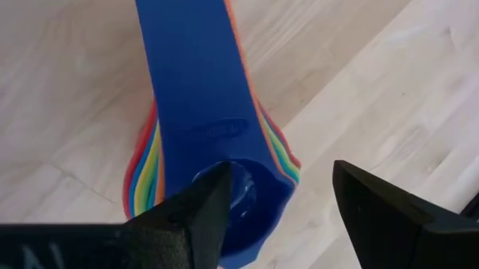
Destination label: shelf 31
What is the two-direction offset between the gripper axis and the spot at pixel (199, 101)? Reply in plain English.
To point right at the spot at pixel (199, 101), I need to shift 0.031 m to the left and 0.032 m up.
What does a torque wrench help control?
How tightly a bolt is turned
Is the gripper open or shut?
Open
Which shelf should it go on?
It should go on shelf 31.
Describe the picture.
A long blue object with a rounded, hollow end lies over something rainbow-striped on a pale wood-look surface, with dark gripper fingers in the foreground.
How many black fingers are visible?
Two
